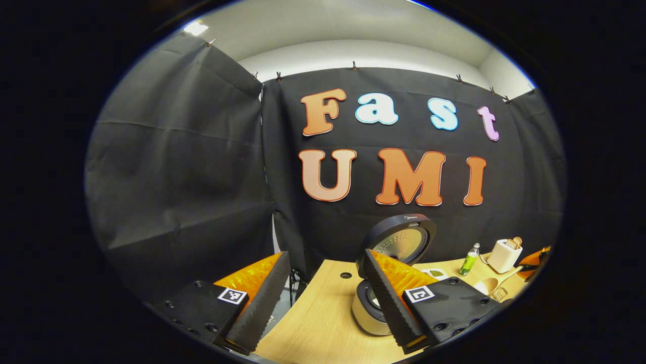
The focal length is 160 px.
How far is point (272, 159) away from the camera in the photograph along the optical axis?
998 mm

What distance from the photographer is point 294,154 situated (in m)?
0.98

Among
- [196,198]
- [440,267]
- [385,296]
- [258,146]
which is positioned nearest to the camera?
[385,296]

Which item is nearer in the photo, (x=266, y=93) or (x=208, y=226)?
(x=208, y=226)

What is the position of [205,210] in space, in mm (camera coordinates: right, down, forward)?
(-484, 120, 529)

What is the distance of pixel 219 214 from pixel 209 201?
0.268 ft

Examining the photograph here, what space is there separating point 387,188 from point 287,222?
0.68m

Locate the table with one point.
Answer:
(323, 324)

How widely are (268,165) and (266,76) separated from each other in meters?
0.85

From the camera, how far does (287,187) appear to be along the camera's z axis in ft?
3.36

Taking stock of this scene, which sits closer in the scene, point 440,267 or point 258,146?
point 440,267

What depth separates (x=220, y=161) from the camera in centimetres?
63.8

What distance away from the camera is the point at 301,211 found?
1040 millimetres

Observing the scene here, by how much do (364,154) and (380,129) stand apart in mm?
177

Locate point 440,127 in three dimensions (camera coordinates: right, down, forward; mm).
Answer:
(610, -338, 620)

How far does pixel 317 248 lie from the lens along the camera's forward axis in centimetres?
102.7

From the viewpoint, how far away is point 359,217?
84.5 centimetres

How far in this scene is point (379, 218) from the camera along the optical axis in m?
0.80
